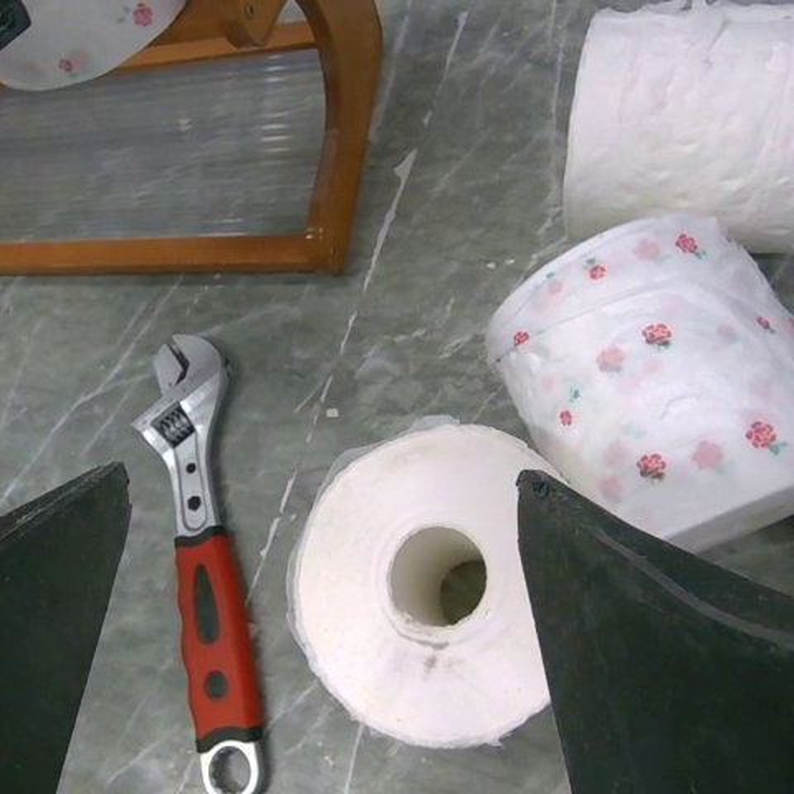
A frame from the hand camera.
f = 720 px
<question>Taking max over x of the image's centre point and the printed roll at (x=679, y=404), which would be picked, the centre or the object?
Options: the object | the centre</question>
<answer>the object</answer>
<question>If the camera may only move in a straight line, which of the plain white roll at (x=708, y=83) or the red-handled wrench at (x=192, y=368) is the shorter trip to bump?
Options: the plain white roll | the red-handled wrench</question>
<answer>the plain white roll</answer>
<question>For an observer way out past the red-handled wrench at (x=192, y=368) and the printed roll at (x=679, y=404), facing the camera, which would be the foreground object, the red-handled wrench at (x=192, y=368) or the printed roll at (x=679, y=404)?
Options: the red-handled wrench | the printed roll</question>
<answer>the red-handled wrench</answer>
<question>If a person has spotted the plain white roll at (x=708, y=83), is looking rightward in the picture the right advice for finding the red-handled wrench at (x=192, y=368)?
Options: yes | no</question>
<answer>no</answer>
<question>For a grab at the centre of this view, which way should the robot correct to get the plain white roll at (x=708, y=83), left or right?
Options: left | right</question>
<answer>right</answer>
